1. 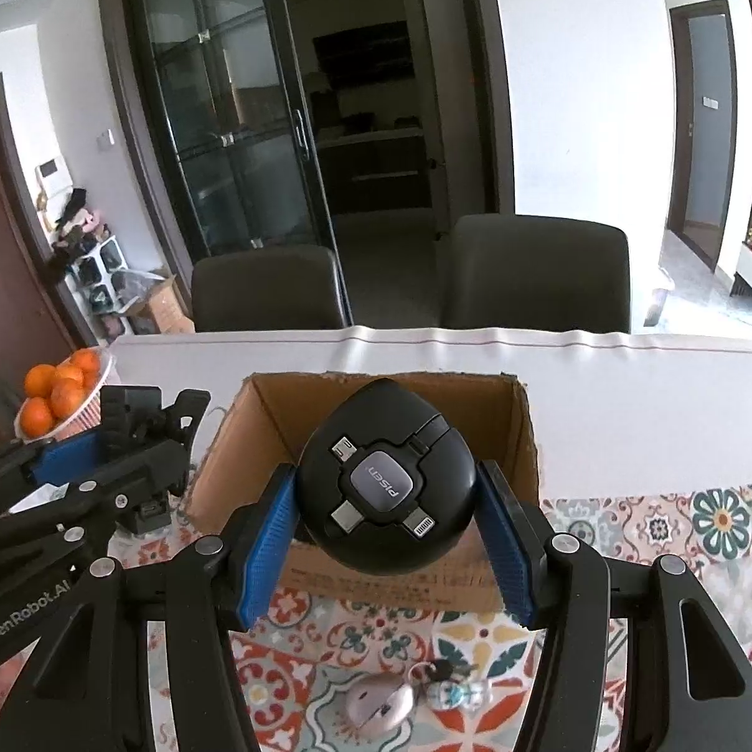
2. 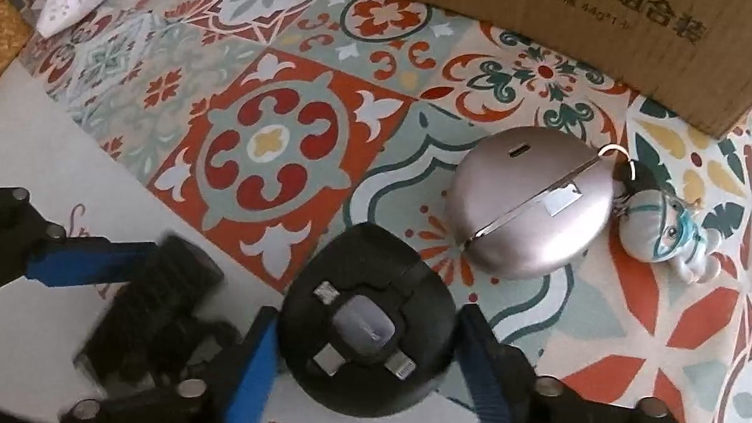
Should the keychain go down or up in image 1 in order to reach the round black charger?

Up.

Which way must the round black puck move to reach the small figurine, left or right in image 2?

Right.

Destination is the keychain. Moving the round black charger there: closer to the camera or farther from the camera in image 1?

Farther.

